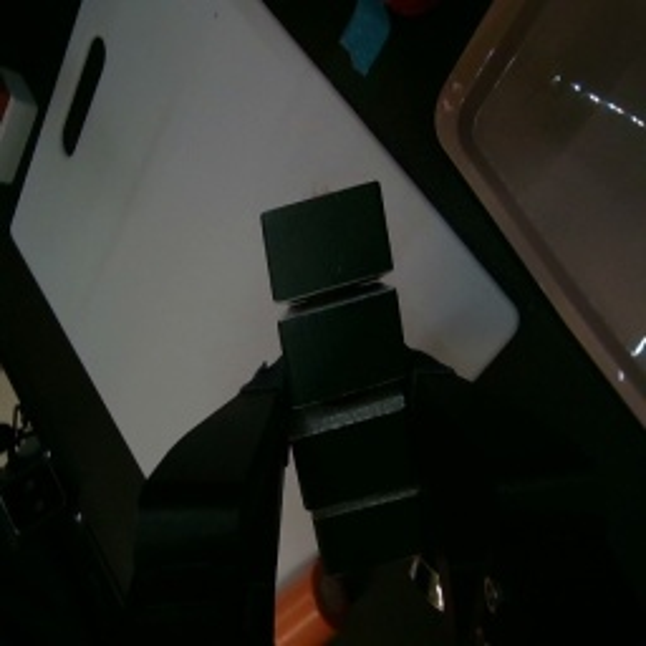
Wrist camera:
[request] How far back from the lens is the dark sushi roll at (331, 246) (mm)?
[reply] ~105 millimeters
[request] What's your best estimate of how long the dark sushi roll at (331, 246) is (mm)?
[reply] ~32 millimeters
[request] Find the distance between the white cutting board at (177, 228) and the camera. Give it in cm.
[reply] ~30.2 centimeters
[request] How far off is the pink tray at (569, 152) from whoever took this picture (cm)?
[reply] ~19.3 centimeters
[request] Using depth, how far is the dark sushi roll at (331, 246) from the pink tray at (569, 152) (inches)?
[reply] ~6.1 inches
